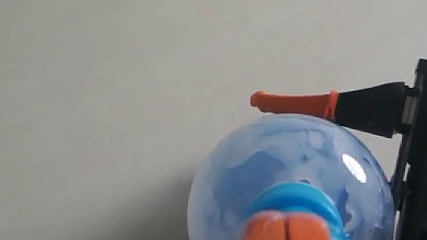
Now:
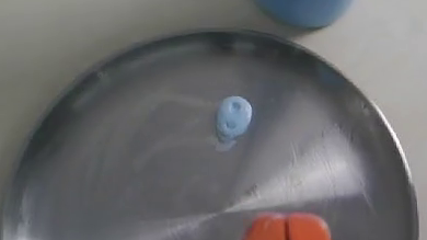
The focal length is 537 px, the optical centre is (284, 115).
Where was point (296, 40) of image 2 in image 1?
hidden
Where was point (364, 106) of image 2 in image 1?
out of view
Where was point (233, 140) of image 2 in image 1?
out of view
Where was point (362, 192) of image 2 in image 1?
out of view
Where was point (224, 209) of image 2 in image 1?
out of view
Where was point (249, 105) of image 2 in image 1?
out of view
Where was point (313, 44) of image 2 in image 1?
out of view
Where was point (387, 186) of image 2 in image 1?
out of view
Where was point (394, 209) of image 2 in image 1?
out of view
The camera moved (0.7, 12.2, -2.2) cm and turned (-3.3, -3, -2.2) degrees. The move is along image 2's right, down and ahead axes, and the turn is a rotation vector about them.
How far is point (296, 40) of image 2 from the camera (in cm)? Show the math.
In image 1: hidden, so can't triangulate
Depth by eye ≈ 40.8 cm
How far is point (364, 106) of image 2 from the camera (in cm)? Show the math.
In image 1: out of view, so can't triangulate
Depth by eye ≈ 38.5 cm
